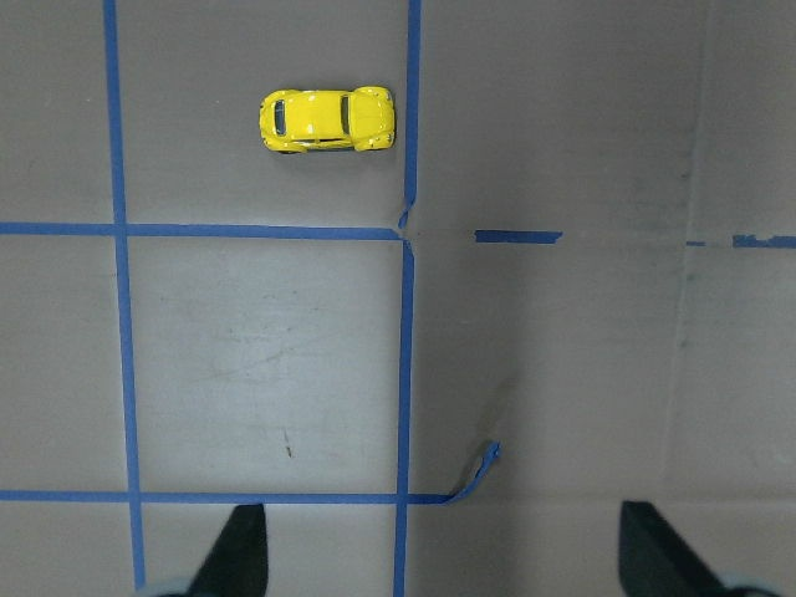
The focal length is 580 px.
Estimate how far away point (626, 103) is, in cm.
47.0
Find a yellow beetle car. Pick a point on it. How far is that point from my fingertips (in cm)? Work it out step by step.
Where the fingertips would meet: at (445, 507), depth ≈ 16.0 cm
Yellow beetle car: at (300, 121), depth ≈ 43.1 cm
Ahead = object depth - fingertip depth = 43.1 - 16.0 = 27.1 cm
Right of the fingertips ≈ -8.9 cm
Down from the fingertips ≈ -19.1 cm
Total distance = sqrt(ahead^2 + right^2 + down^2) = sqrt(27.1^2 + (-8.9)^2 + (-19.1)^2) = 34.3 cm
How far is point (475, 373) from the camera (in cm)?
50.4
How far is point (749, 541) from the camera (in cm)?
53.8
